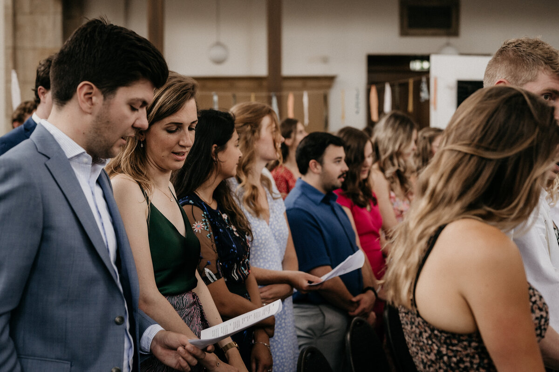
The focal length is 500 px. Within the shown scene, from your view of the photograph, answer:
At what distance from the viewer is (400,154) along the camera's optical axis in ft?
13.7

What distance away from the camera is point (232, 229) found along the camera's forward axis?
7.06ft

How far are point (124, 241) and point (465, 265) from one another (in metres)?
0.87

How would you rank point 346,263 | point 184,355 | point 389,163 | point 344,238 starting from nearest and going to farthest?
point 184,355 < point 346,263 < point 344,238 < point 389,163

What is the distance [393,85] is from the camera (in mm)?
9523

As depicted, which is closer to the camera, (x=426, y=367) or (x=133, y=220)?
(x=426, y=367)

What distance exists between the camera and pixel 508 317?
1089 millimetres

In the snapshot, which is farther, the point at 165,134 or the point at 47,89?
the point at 47,89

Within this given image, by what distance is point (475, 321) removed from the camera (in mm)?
1138

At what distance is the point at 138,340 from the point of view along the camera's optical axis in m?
1.38

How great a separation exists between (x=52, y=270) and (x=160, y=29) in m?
7.53

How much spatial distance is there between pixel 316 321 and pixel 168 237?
146 cm

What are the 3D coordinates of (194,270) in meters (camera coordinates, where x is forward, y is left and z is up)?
(1.76, 0.30, -0.29)

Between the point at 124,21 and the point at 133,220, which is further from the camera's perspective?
the point at 124,21

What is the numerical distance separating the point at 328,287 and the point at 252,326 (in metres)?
0.75

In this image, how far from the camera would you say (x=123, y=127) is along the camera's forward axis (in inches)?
50.6

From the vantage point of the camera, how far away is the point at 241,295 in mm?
2141

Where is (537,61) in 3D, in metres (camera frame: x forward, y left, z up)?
(1.69, -0.87, 0.42)

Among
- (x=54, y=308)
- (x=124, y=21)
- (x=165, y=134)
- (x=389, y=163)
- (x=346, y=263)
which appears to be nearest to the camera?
(x=54, y=308)

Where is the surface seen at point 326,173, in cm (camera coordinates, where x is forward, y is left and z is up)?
(307, -29, 8)

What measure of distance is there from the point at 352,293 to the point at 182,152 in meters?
1.66

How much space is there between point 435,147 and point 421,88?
4.57 m

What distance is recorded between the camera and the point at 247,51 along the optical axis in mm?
9250
